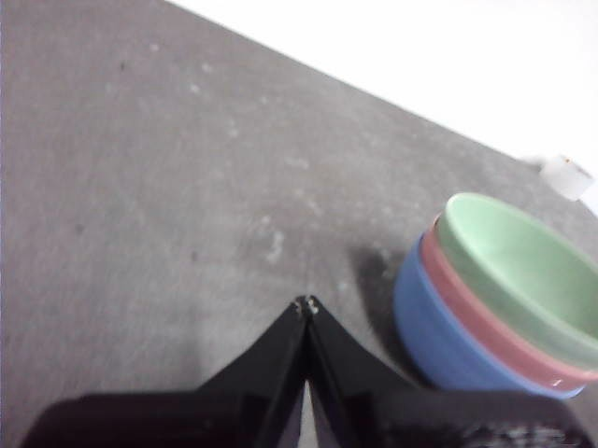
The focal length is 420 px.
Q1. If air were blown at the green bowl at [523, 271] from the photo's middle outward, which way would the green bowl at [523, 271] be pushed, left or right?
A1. right

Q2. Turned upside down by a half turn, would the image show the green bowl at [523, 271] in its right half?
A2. no

